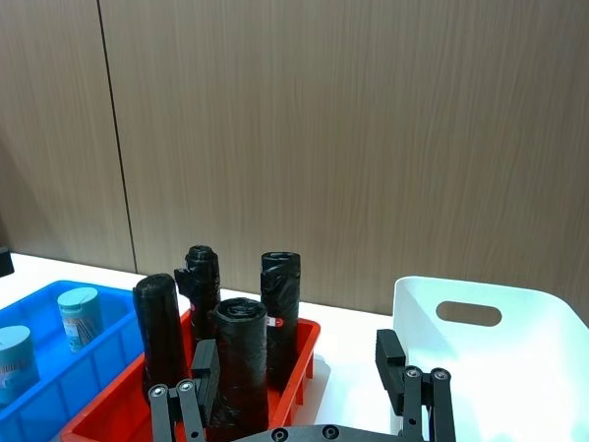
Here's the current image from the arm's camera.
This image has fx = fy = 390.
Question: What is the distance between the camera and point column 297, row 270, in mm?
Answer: 439mm

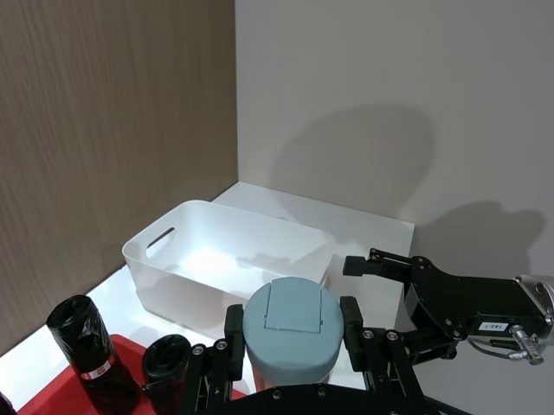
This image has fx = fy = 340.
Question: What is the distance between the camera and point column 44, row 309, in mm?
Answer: 510mm

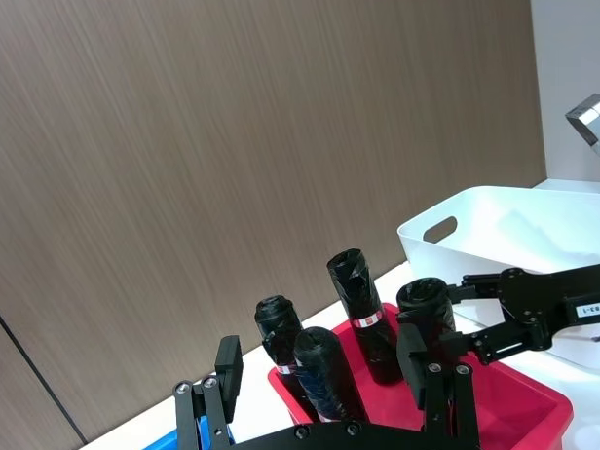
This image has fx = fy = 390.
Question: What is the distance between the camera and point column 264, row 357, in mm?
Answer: 582mm

